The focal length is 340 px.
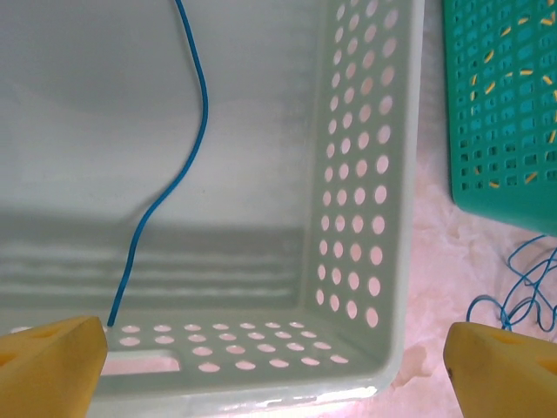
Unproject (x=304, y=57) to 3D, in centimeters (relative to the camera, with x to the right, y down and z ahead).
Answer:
(2.1, -10.1, 22.5)

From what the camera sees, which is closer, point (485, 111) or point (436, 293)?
point (485, 111)

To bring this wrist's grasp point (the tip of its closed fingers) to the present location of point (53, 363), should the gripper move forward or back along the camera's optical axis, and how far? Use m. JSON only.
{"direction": "back", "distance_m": 0.019}

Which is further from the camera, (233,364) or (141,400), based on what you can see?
(233,364)

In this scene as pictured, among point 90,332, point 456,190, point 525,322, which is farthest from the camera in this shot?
point 525,322

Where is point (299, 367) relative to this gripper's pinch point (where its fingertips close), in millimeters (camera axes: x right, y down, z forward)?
(10, 30, 48)

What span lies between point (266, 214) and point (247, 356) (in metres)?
0.090

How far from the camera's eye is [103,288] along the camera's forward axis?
0.179 metres

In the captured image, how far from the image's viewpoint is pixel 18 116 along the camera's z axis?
0.550 ft

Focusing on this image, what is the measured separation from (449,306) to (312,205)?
0.149 metres

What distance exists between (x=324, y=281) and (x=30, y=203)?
16.0 cm

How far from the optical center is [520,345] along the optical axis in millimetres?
76

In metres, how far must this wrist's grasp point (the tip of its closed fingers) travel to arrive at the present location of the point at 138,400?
0.054

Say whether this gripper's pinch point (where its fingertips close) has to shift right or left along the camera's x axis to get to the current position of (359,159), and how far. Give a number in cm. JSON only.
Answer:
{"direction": "right", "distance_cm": 4.5}

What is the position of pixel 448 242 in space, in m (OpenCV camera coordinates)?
(0.140, 0.024, 0.272)

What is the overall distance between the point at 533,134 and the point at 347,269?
135 mm

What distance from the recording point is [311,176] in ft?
0.736

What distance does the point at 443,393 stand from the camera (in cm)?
26.7

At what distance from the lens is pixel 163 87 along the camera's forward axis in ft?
0.632

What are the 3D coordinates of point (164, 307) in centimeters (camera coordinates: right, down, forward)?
(-6.0, 5.3, 18.9)

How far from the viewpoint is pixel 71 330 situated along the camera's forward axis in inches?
3.21

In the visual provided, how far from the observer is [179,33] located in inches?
7.73

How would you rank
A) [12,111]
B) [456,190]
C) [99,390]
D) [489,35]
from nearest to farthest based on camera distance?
1. [99,390]
2. [12,111]
3. [489,35]
4. [456,190]

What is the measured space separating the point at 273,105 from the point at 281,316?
131mm

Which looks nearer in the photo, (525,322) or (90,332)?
(90,332)

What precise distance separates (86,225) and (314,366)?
133 millimetres

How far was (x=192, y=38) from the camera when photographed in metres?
0.197
